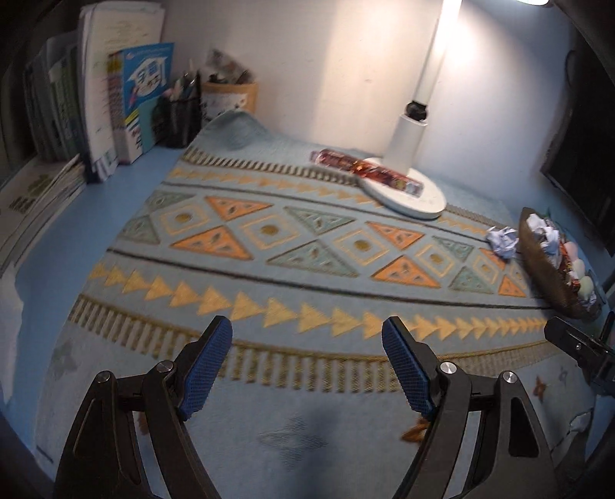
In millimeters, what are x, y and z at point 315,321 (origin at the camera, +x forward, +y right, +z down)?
(184, 8, 52)

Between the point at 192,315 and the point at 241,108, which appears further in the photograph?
the point at 241,108

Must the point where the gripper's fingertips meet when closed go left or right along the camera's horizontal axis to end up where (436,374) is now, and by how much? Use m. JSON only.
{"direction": "right", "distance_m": 0.046}

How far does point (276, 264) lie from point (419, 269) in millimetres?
156

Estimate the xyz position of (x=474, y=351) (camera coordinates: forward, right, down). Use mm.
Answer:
(178, 170, 95)

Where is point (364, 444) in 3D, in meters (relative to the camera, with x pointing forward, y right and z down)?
(0.121, 0.041, 0.129)

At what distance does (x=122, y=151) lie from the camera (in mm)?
282

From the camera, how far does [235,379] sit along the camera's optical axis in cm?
14.2

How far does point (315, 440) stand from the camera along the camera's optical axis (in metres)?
0.121

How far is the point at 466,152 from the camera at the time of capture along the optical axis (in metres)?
0.382

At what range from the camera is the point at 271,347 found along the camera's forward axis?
163 millimetres

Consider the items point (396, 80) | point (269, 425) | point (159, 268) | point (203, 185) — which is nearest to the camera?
point (269, 425)

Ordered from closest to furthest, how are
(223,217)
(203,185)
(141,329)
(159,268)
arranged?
(141,329) → (159,268) → (223,217) → (203,185)

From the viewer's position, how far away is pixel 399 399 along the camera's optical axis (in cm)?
14.6

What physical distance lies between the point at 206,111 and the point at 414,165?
1.326 feet

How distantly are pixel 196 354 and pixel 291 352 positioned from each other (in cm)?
9.7

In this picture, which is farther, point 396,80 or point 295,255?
point 396,80

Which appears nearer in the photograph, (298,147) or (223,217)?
(223,217)

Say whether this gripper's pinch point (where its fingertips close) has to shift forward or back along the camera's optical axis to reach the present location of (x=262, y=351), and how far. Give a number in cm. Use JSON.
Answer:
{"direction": "forward", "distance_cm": 2.9}

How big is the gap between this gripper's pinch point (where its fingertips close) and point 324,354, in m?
0.054

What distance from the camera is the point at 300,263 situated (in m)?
0.221

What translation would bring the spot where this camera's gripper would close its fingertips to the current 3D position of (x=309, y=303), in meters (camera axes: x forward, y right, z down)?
(0.063, 0.004, 0.004)

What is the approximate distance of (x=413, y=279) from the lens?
0.231 metres

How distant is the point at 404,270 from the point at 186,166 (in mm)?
331

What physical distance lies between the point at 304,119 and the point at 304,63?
0.112 metres

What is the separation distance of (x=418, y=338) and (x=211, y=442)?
0.184 metres

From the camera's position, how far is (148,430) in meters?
0.099
